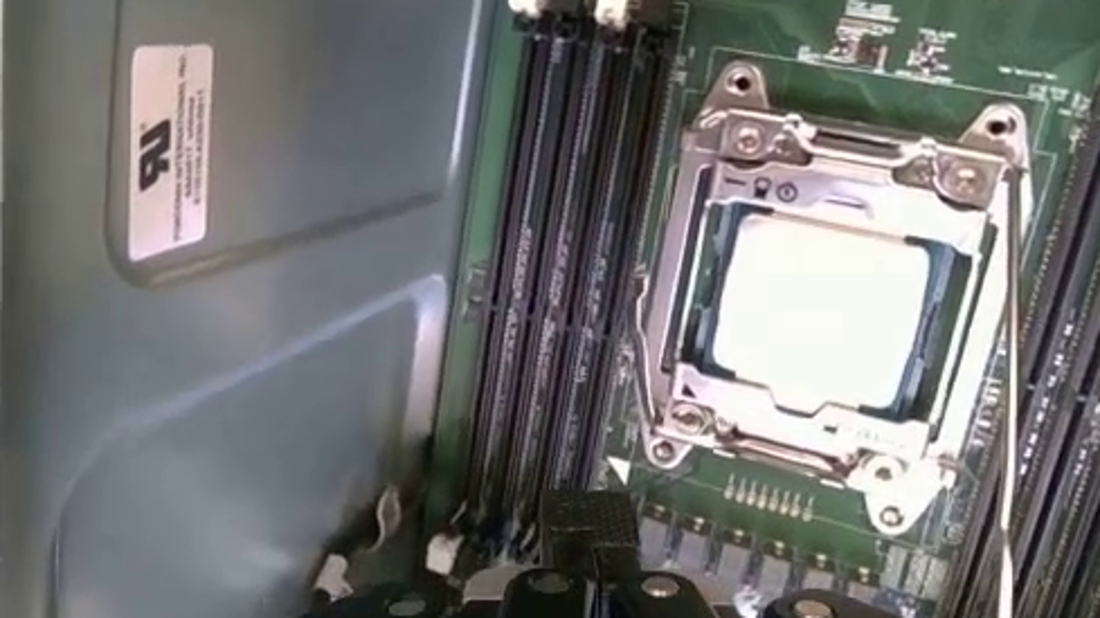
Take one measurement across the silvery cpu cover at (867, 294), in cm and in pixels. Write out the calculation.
Physical span: about 7.7 cm
Opposite edges: (664, 233), (997, 334)
Span in the image = sqrt((997 - 664)^2 + (334 - 233)^2) = 348 px
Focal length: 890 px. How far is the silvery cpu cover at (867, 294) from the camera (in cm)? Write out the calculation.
Depth = focal length * physical span / span in the image = 890 * 7.7 / 348 = 19.7 cm
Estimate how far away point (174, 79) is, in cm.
12.4
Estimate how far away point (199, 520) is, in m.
0.159
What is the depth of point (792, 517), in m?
0.219
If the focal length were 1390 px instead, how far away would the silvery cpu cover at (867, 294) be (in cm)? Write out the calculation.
Depth = focal length * physical span / span in the image = 1390 * 7.7 / 348 = 30.8 cm
